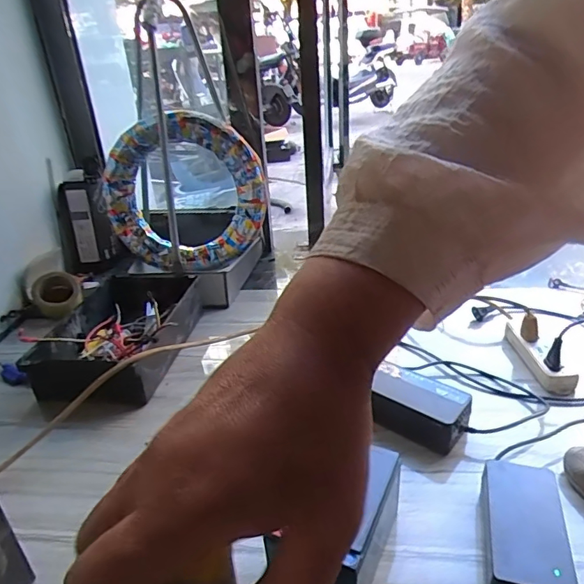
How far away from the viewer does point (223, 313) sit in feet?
3.52

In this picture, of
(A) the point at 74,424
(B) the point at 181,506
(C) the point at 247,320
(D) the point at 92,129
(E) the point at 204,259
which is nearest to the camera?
(B) the point at 181,506

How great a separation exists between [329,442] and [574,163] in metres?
0.17

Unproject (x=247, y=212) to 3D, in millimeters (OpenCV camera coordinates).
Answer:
(-102, -184, 1115)

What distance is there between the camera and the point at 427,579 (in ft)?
1.70

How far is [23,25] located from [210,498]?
119.2cm

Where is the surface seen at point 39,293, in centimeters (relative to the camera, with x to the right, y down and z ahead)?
(-57.5, 0.3, 109.6)

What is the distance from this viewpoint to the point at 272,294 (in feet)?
3.75

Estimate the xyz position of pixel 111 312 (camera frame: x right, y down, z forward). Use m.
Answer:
(-0.391, 0.044, 1.038)

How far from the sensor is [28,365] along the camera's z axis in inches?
31.20

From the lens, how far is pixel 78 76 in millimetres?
1233

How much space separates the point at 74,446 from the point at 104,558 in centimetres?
66.4

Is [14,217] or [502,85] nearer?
[502,85]

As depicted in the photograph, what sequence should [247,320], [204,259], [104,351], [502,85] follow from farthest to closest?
[204,259] → [247,320] → [104,351] → [502,85]

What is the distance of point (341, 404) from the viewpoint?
179 millimetres

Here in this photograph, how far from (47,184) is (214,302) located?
546mm

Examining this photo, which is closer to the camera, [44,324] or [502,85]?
[502,85]

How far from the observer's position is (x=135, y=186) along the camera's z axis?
1.16 meters

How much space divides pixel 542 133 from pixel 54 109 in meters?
1.25

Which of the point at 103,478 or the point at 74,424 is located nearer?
the point at 103,478

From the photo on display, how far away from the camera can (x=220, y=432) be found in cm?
17.1

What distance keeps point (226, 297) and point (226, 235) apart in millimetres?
157

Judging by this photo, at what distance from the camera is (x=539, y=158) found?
0.22 m
